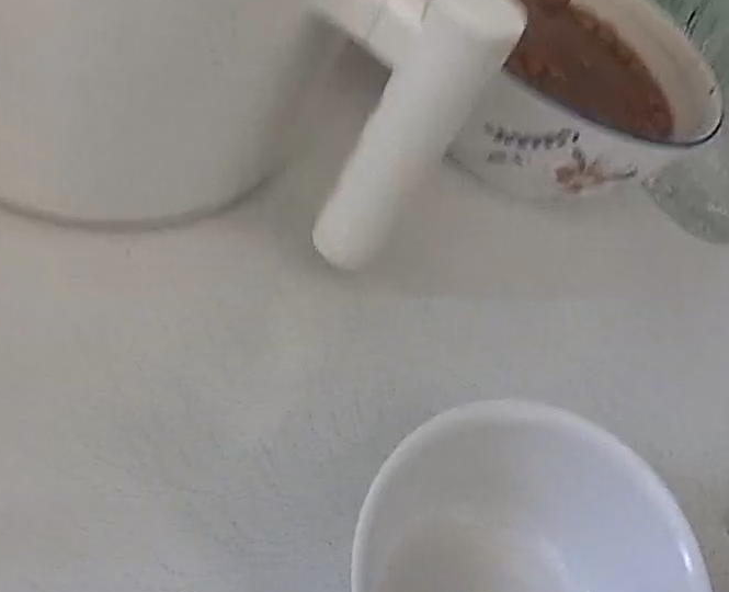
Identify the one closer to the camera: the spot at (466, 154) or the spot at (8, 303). Pretty sure it's the spot at (8, 303).
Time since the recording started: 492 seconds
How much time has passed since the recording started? 492 seconds
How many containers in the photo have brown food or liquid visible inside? One
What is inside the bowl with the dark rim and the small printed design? Something brown, like a sauce or stew
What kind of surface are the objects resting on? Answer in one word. Table
